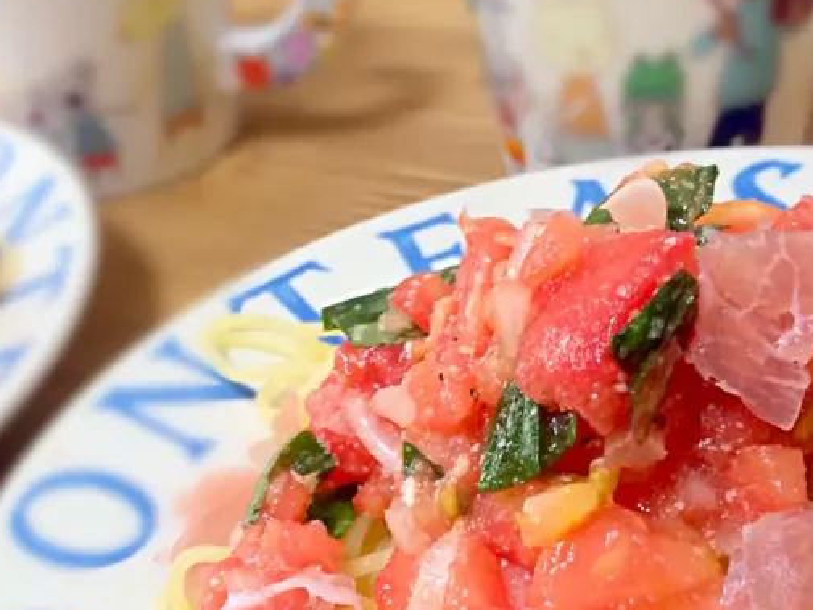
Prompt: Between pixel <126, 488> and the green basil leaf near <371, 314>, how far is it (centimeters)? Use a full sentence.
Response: From the green basil leaf near <371, 314> to pixel <126, 488> it is 5.8 centimeters.

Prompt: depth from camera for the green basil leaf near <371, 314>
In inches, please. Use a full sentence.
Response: From the viewpoint of this photo, the green basil leaf near <371, 314> is 13.5 inches away.

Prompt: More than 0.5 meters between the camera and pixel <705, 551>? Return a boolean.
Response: false

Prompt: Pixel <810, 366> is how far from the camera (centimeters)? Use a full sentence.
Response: Along the camera's viewing axis, pixel <810, 366> is 28.8 centimeters out.

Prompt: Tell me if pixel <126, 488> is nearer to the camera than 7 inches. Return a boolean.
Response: false

